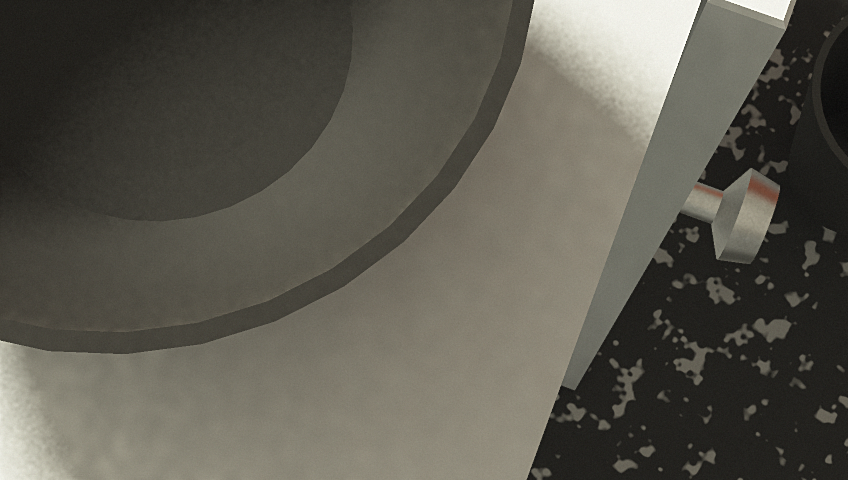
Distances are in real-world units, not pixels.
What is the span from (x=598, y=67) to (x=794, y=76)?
42.2cm

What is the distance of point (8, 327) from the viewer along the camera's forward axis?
0.22 metres

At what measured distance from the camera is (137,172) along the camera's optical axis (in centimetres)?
25.8

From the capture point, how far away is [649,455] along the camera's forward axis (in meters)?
0.63

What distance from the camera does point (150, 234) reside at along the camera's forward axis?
0.25m

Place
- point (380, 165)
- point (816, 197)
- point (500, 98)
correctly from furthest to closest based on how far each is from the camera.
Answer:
point (816, 197)
point (380, 165)
point (500, 98)

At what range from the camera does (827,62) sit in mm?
588

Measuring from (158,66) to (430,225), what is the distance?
51mm

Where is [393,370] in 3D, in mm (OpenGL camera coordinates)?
(-5, -21, -254)

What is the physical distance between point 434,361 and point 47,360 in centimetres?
6.1

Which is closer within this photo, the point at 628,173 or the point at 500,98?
the point at 500,98

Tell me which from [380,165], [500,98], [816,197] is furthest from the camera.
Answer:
[816,197]

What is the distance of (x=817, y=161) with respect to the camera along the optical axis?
1.938 ft

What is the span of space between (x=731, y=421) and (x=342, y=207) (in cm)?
41.5

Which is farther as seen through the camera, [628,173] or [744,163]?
[744,163]

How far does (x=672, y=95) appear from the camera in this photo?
0.31m

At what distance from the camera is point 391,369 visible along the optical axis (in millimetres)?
254

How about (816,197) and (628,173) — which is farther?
(816,197)

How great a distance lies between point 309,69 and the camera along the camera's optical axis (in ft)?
0.86

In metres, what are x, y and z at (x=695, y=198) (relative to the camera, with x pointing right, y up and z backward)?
(0.076, 0.012, -0.453)

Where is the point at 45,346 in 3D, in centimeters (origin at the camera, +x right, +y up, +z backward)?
(-5.1, -1.4, -21.6)

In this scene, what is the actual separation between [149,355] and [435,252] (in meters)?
0.05

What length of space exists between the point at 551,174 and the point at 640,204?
0.13m
